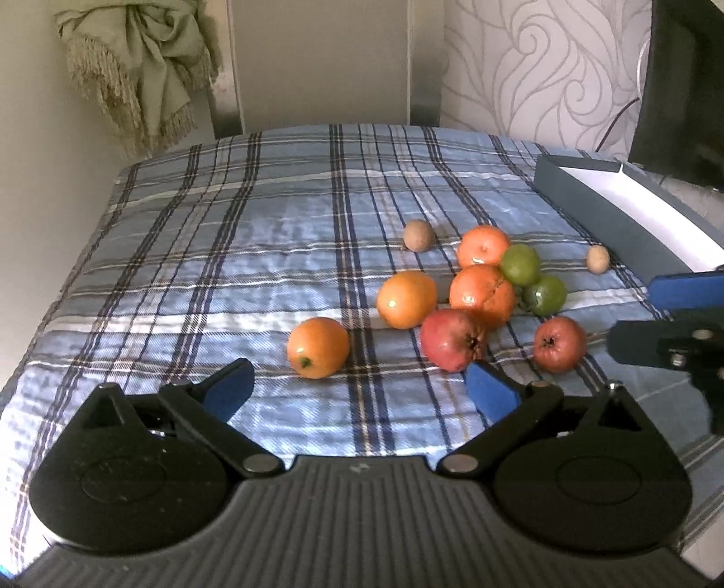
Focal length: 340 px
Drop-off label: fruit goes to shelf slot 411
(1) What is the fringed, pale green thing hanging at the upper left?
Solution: A throw or scarf
(2) The point at column 399, row 362 — depth? Measure in millimeters. Reply in plain English.
Solution: The point at column 399, row 362 has a depth from the camera of 178 mm.
(3) Say whether the point at column 307, row 19 is located less than 650 mm from the camera that shot this.
Solution: Yes.
(4) Along the optical axis, what's the offset from the large red fruit at pixel column 454, row 339 to the plaid cloth at pixel column 226, row 253? Measure in millimeters. Reply in plain English.
Solution: The depth of the plaid cloth at pixel column 226, row 253 minus the depth of the large red fruit at pixel column 454, row 339 comes out to 102 mm.
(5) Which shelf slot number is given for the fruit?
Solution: Slot 411
(6) Estimate, in the real 3D scene, the distance from the plaid cloth at pixel column 226, row 253 to the large red fruit at pixel column 454, row 339. Measure in millimeters. Reply in plain English.
Solution: The plaid cloth at pixel column 226, row 253 and the large red fruit at pixel column 454, row 339 are 193 mm apart.
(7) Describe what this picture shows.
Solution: A robot gripper faces a table spread with a cloth, where several round fruits and small brown balls are scattered near an open grey box with a white inside.
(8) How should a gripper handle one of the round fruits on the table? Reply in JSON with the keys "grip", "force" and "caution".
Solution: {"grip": "close the fingers on opposite sides around its middle", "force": "gentle, just enough to hold it", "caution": "it can roll or bruise, so approach slowly and set it down softly"}
